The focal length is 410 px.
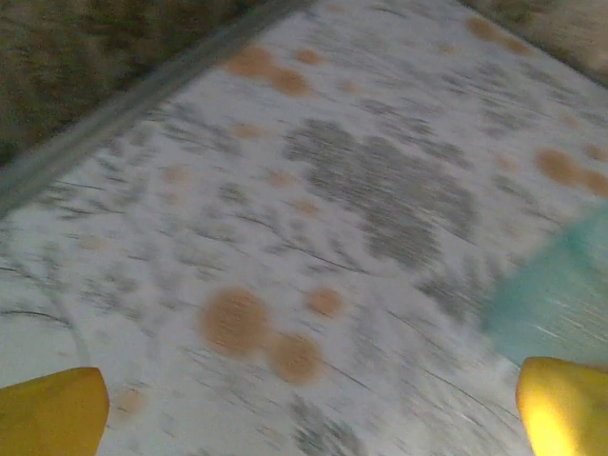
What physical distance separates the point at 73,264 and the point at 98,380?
16.4 cm

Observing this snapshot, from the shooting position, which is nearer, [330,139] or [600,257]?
[600,257]

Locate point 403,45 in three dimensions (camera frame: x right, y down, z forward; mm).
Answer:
(95, -175, 395)

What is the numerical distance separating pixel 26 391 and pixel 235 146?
235 millimetres

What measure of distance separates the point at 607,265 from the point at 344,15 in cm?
32.0

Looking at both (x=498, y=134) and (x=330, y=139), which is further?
(x=498, y=134)

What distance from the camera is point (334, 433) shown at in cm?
21.6

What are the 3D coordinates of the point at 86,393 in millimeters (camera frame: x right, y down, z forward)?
(-47, 36, 87)

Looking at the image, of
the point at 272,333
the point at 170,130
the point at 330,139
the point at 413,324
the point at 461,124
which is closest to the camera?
the point at 272,333

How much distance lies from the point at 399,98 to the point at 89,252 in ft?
0.892

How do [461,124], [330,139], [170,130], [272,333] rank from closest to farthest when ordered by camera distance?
[272,333], [170,130], [330,139], [461,124]

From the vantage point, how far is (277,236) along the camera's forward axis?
0.267 m

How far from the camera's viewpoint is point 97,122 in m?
0.283

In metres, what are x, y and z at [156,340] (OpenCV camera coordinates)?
(-0.080, 0.061, 0.221)

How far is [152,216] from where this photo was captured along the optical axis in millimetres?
257

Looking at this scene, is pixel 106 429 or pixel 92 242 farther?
pixel 92 242

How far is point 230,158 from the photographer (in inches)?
11.42

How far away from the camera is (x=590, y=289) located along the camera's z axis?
0.687 ft

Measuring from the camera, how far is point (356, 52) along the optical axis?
376mm

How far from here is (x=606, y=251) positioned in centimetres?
20.5

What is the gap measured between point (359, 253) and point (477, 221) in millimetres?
101

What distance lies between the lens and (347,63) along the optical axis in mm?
366

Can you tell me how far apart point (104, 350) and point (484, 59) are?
1.372ft
